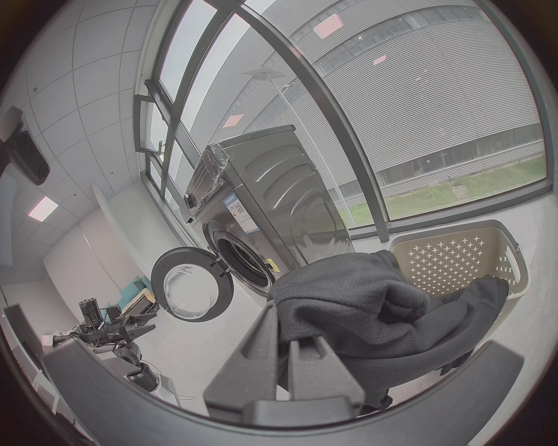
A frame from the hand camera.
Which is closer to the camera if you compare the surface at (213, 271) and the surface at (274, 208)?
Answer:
the surface at (274, 208)
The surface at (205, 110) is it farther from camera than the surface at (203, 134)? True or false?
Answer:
false
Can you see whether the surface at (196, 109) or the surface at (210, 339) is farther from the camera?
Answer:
the surface at (196, 109)
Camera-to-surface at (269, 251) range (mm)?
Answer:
394 millimetres
